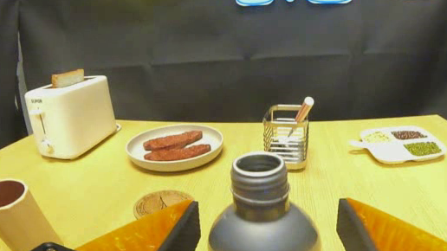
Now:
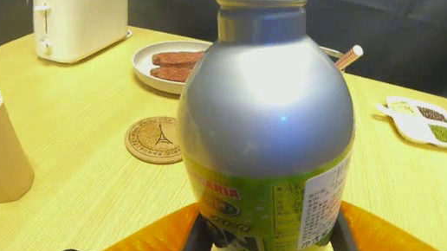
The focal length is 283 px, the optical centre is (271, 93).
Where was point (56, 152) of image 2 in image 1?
[77, 228]
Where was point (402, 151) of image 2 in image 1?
[383, 174]
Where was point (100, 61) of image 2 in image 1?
[98, 153]
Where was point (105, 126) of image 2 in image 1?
[115, 205]
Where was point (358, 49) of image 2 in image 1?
[309, 100]
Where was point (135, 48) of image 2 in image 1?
[126, 138]
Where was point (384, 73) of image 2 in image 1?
[356, 110]
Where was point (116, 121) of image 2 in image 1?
[123, 200]
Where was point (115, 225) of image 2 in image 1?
out of view
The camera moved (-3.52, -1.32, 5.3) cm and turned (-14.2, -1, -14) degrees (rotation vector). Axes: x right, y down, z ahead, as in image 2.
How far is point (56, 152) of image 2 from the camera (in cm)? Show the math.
Same point in image 1: (77, 228)
Lens distortion: too large to triangulate
Depth ≈ 25.7 cm
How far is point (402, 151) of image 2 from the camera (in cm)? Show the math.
Same point in image 1: (383, 174)
Lens distortion: too large to triangulate
Depth ≈ 36.9 cm
